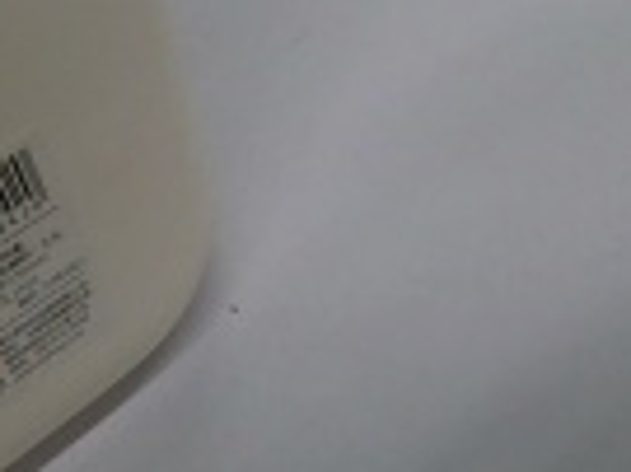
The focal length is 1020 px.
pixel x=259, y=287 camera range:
188 millimetres
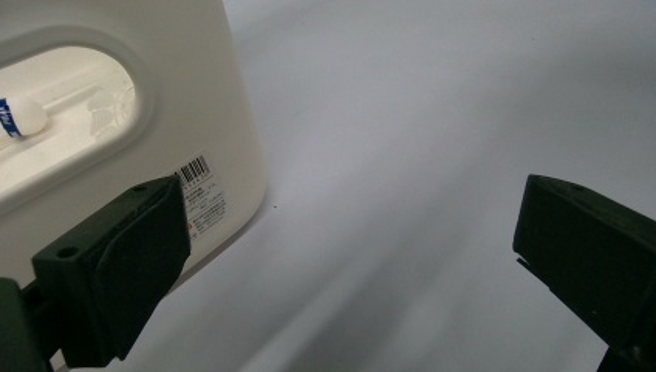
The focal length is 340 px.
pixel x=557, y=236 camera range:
75 millimetres
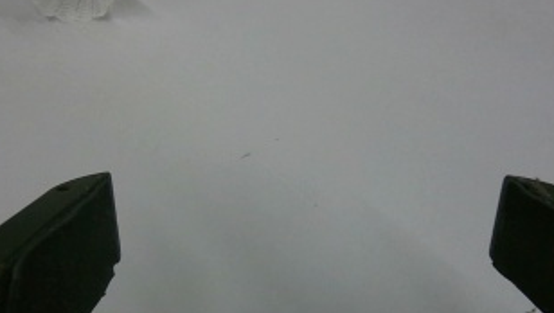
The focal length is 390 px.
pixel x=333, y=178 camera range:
183 millimetres
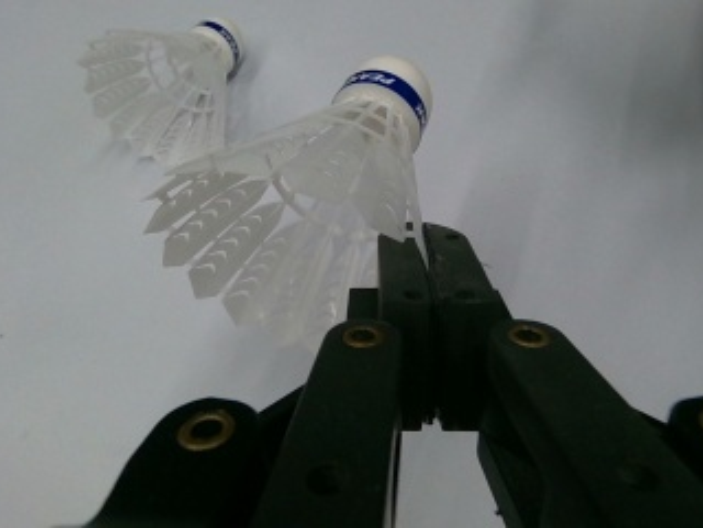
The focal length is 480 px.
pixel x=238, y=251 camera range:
117 millimetres
